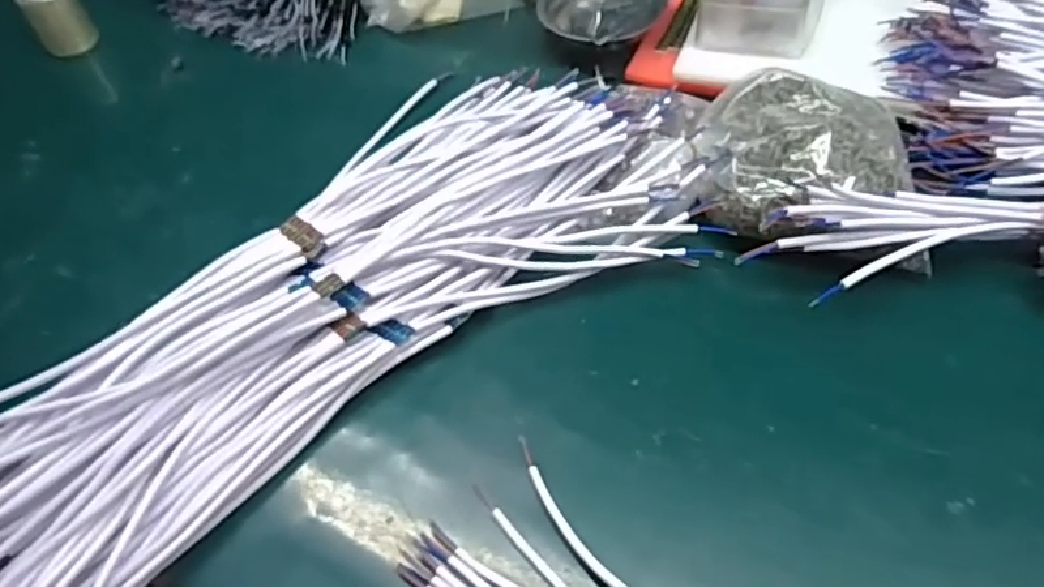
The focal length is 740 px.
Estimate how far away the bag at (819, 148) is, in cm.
57.5
